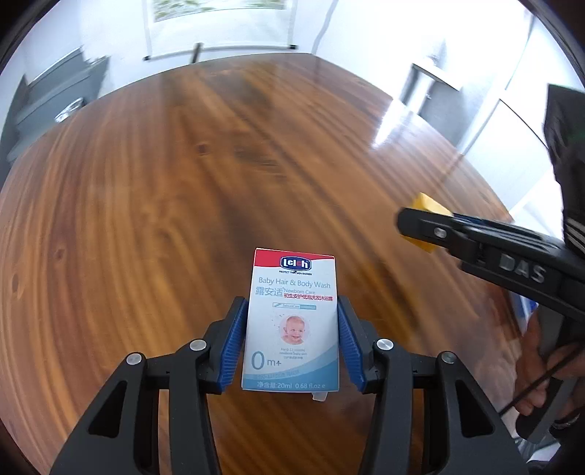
(1) How far into the scene is pixel 216,140, counting from the camera? Use cm. Reply in plain English.
Solution: The distance between the camera and pixel 216,140 comes out to 22.8 centimetres.
(2) Distance from pixel 292,110 to pixel 405,274? Use cm. Reply in plain English.
Solution: The straight-line distance between pixel 405,274 and pixel 292,110 is 26.1 centimetres.
(3) Give me the depth of pixel 292,110. Use cm. Reply in plain English.
Solution: Pixel 292,110 appears at a camera distance of 28.1 centimetres.
